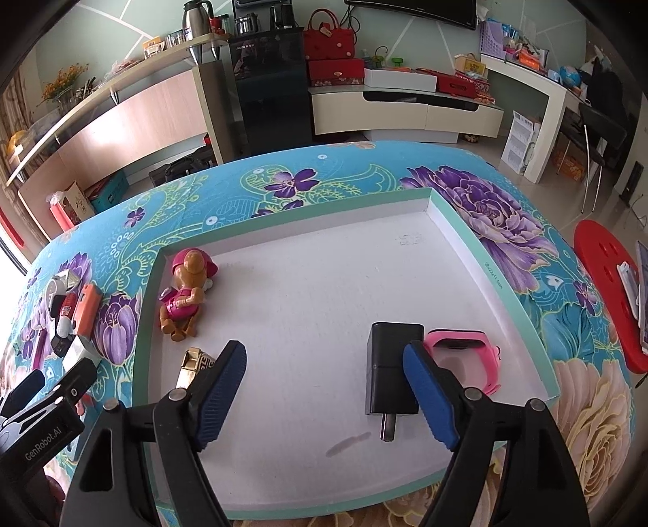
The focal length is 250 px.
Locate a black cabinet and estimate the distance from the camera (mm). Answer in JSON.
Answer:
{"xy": [271, 81], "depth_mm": 826}

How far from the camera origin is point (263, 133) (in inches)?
40.52

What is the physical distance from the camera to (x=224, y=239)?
0.223m

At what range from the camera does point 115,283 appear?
0.740 ft

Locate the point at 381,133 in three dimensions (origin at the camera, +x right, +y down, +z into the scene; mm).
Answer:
(334, -826, 1209)

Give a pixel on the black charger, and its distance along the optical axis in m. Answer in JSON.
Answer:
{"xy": [391, 377], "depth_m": 0.118}

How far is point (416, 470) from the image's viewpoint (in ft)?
0.372

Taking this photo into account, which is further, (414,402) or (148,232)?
(148,232)

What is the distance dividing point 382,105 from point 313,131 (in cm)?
38.9

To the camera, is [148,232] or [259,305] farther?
[148,232]

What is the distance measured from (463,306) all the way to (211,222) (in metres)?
0.274

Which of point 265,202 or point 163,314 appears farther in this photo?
point 265,202

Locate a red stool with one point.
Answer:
[603, 276]

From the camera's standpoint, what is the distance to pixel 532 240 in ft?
0.701

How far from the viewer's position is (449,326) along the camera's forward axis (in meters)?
0.171

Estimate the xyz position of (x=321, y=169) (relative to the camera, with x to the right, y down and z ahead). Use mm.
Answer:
(-2, -143, 303)

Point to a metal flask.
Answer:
(195, 18)

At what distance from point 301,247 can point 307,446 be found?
0.166m

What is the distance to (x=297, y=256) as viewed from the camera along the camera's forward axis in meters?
0.222

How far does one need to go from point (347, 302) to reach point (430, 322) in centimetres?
6.6

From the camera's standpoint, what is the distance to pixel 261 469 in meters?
0.122
